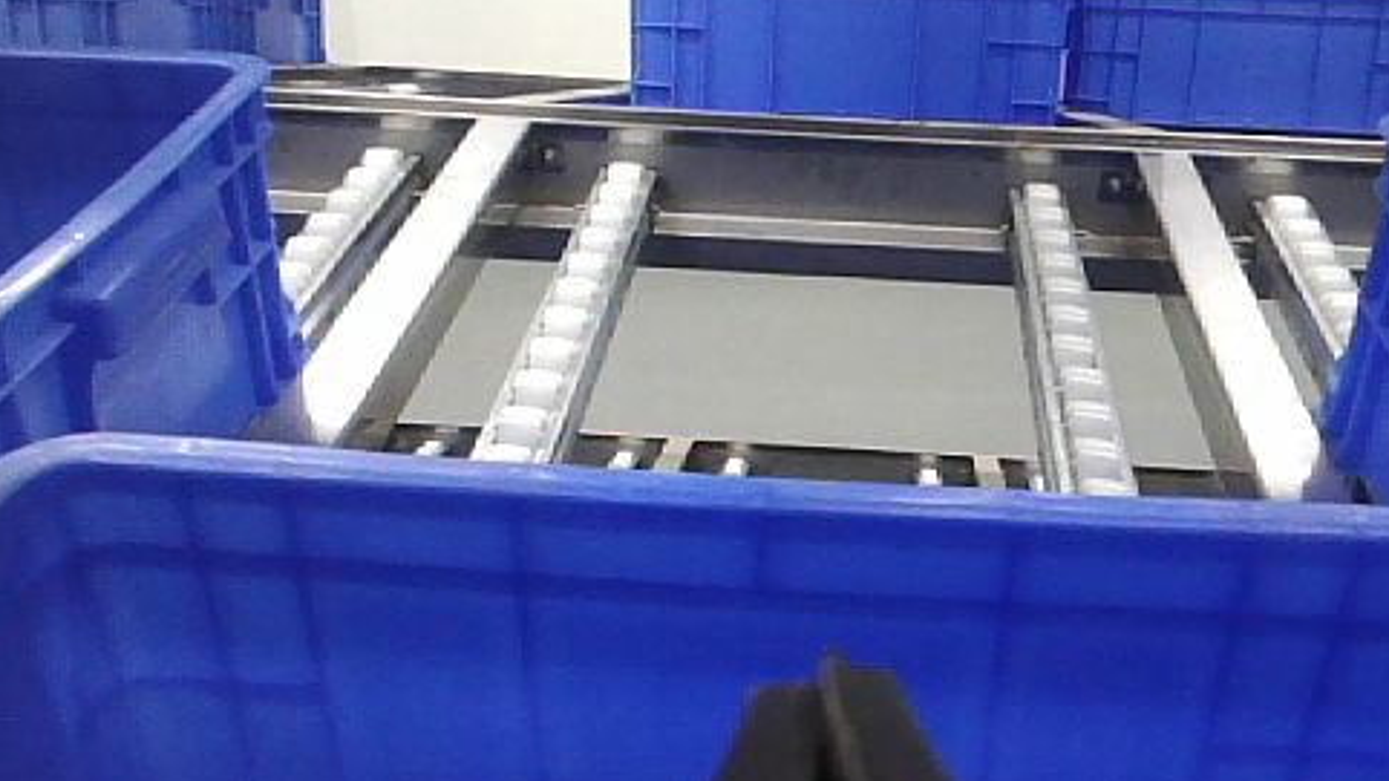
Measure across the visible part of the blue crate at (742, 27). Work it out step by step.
Physical size ≈ 40.3 cm
Edges: (631, 21), (1063, 41)
Apparent size = sqrt((1063 - 631)^2 + (41 - 21)^2) = 432 px
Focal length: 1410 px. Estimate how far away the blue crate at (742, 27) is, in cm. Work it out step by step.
Distance = focal length * physical size / apparent size = 1410 * 40.3 / 432 = 131.5 cm
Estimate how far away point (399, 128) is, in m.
1.007
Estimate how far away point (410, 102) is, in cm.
103.0
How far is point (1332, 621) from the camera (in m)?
0.393
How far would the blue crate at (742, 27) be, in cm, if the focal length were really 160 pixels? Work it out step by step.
Distance = focal length * physical size / apparent size = 160 * 40.3 / 432 = 14.9 cm
